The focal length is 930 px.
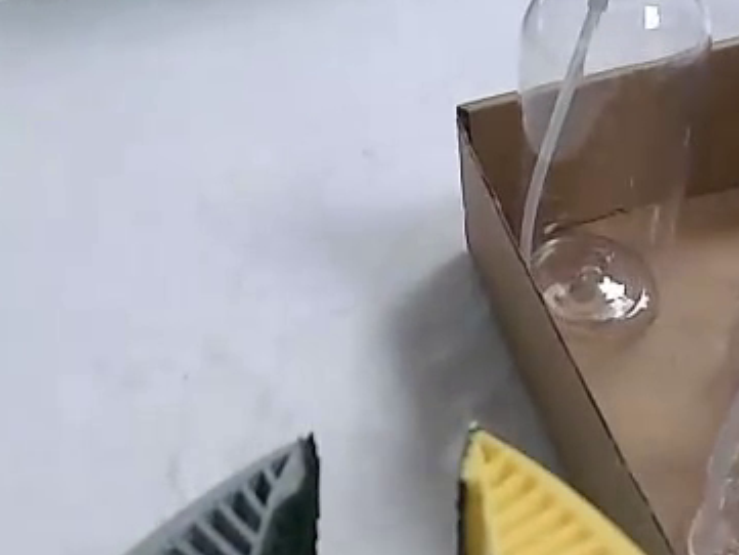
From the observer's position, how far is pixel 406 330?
10.48 inches

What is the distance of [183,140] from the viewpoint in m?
0.319

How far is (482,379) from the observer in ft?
0.835

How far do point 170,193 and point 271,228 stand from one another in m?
0.038

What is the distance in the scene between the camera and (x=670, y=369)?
9.96 inches

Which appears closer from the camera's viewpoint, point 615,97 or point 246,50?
point 615,97

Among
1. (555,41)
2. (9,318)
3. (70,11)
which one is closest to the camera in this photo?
(555,41)

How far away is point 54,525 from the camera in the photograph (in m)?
0.237

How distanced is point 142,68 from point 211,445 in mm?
162

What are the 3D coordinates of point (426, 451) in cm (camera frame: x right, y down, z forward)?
(1.5, 4.5, 24.3)

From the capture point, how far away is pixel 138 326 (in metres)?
0.272

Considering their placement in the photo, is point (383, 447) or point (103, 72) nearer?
point (383, 447)

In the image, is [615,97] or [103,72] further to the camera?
[103,72]

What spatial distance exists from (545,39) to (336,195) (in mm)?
107

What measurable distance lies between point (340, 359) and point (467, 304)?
0.041 meters

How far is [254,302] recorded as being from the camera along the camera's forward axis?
0.275 m

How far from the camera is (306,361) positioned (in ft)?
0.860

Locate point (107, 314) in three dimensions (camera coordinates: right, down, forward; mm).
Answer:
(-77, 11, 275)

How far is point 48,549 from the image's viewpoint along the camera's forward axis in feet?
0.766

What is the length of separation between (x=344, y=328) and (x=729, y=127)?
0.130 metres

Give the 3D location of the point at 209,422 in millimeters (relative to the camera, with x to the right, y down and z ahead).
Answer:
(-43, 39, 252)

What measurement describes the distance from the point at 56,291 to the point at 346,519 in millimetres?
115

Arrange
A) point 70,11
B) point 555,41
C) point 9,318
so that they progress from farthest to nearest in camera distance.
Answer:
point 70,11
point 9,318
point 555,41
